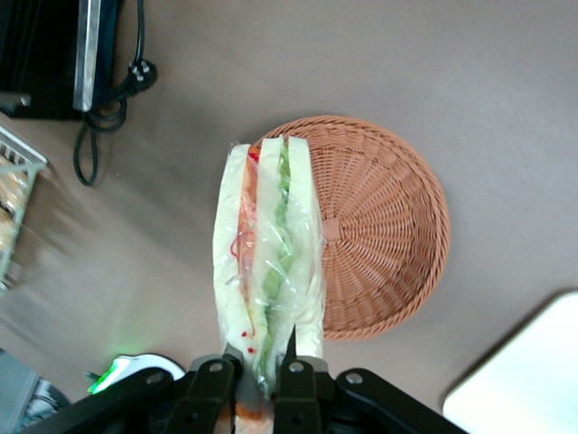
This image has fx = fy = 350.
How far off is the round reddish-brown wicker basket at (388,235) from whoever took this picture (cm)? A rough figure will do.
I'd say 46 cm.
How far off is the sandwich at (268,254) from whoever took this picture (cm)? A rough figure will do.
I'd say 14 cm.
How far off is the cream tray at (533,371) from whoever took this picture (cm)? A rough figure will do.
I'd say 47 cm.
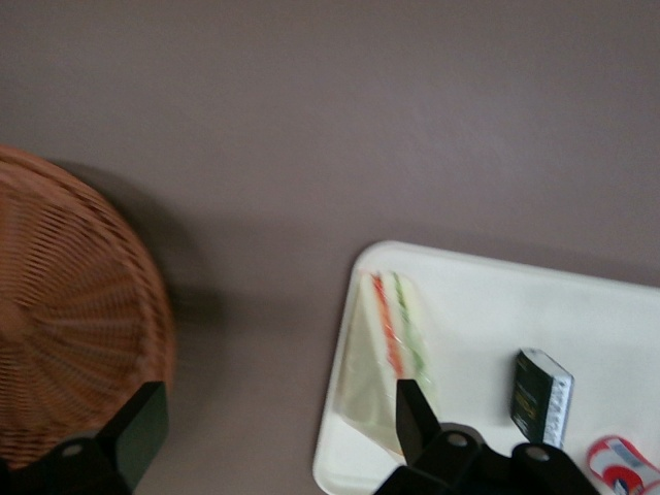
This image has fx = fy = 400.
How far off is the cream tray at (484,299) from whoever took this picture (cm)? A rough figure will do.
I'd say 37 cm.
How far off is the spot at (165,29) from whoever took this picture (cm)? A rough figure will do.
I'd say 31 cm.
How far off is the sandwich at (384,345) from whoever took this picture (cm)? A rough figure will do.
I'd say 37 cm.
